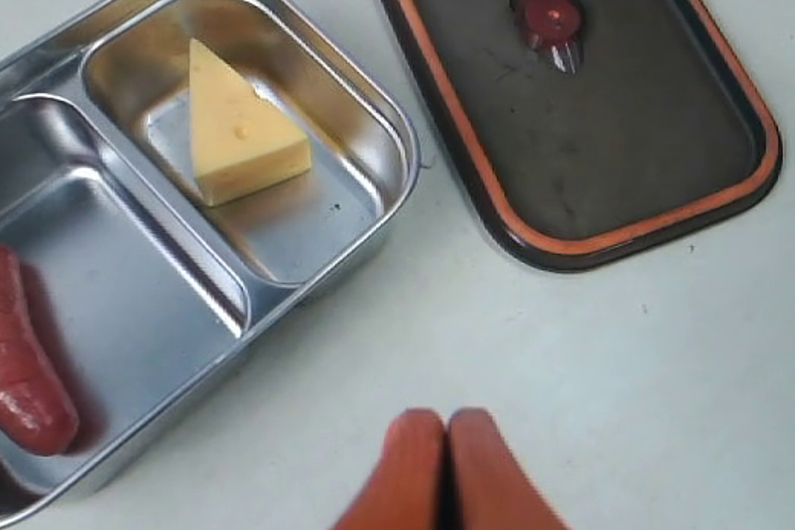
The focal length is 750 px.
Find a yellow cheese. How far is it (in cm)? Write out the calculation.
Pixel: (249, 148)
Edges: (213, 53), (262, 188)
Size in pixels = sqrt((262 - 213)**2 + (188 - 53)**2) = 144 px
Physical size ~ 6.3 cm
Distance from the camera = focal length * physical size / size in pixels = 750 * 6.3 / 144 = 32.8 cm
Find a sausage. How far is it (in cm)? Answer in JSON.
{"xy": [8, 370], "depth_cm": 28.9}
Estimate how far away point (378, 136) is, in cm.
32.7
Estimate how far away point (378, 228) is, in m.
0.284
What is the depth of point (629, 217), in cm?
35.6
